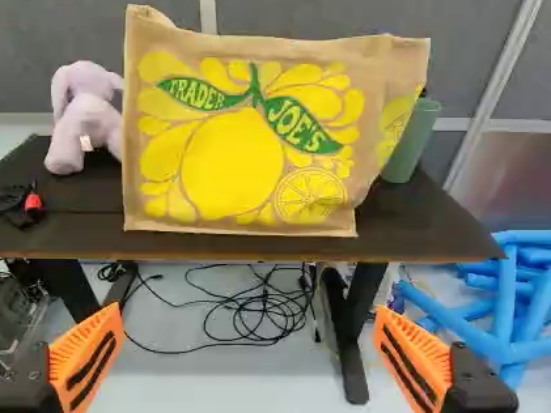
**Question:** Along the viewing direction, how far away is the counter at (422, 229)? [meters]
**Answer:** ~0.614 m

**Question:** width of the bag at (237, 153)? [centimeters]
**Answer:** ~31.5 cm

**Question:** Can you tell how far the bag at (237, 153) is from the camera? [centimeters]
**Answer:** ~53.5 cm

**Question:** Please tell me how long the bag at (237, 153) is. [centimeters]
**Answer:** ~45.1 cm

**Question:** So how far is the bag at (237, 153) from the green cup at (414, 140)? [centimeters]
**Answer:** ~39.9 cm

